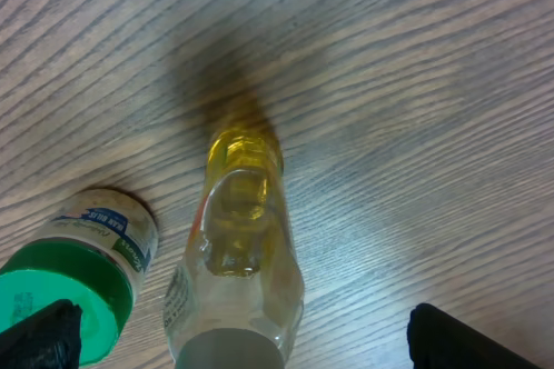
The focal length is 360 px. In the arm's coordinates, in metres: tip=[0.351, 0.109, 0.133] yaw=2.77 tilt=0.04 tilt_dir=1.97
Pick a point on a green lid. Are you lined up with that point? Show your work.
Green lid: at (58, 269)
Spot straight below the gripper: (249, 145)
Offset right in the image ≈ -0.087 m
Offset up in the image ≈ -0.031 m
Image right, in the arm's axes = (cos(yaw), sin(yaw)) = (cos(2.77), sin(2.77)) = (-0.932, 0.363)
Image up, in the arm's axes = (-sin(yaw), cos(yaw)) = (-0.363, -0.932)
Move = offset right * image right + offset up * image up = -0.087 * (-0.932, 0.363) + (-0.031) * (-0.363, -0.932) = (0.092, -0.003) m
Goal = tip + move = (0.351, 0.109) + (0.092, -0.003) = (0.443, 0.106) m
Length of the move = sqrt(0.092^2 + (-0.003)^2) = 0.092 m
Lined up (within 0.02 m)? 0.092 >= 0.02, so no
